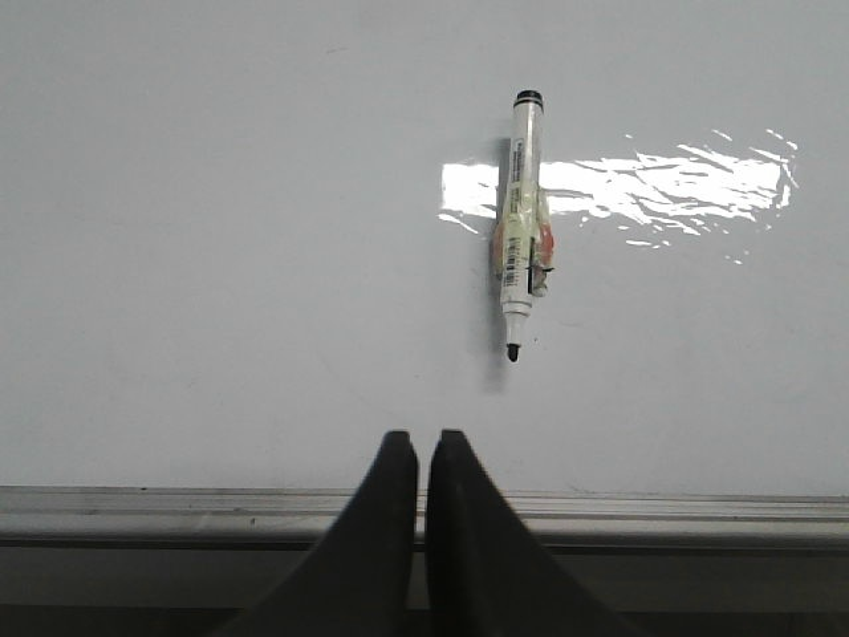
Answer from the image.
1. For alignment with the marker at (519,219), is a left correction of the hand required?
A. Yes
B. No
B. No
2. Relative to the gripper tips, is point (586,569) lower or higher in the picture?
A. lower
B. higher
A. lower
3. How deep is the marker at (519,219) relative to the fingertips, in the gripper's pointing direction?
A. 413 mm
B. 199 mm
B. 199 mm
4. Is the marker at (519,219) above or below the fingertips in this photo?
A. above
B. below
A. above
